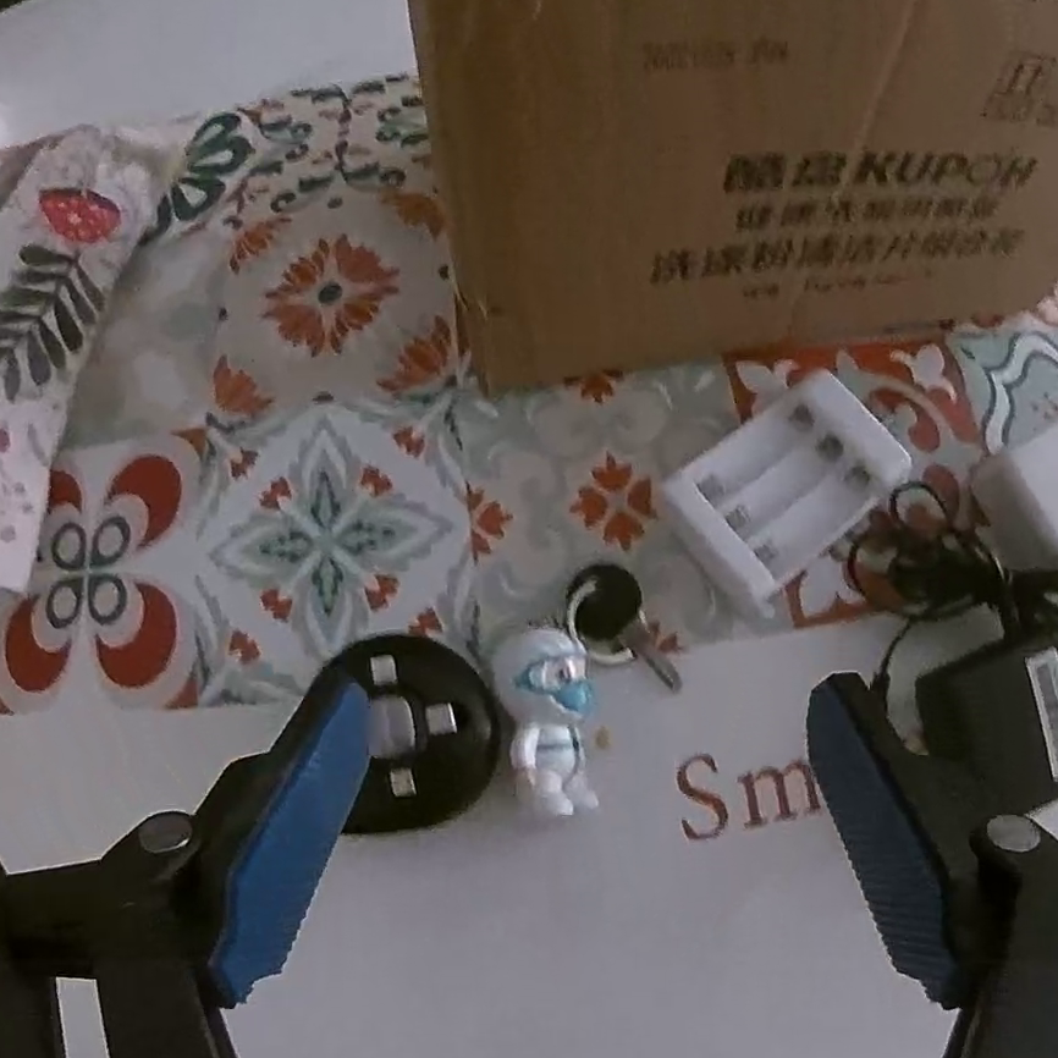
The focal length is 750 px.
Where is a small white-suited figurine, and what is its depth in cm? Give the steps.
Position in the image: (545, 694)
Opposite edges: (531, 627), (569, 815)
Size in the image = √((569 - 531)² + (815 - 627)²) = 192 px
Real size ≈ 5.1 cm
Depth = focal length × real size / size in the image = 750 × 5.1 / 192 = 19.9 cm
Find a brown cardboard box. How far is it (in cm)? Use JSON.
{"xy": [749, 76], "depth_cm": 13.9}
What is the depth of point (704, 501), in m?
0.22
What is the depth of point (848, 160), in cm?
16.9
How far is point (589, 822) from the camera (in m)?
0.20
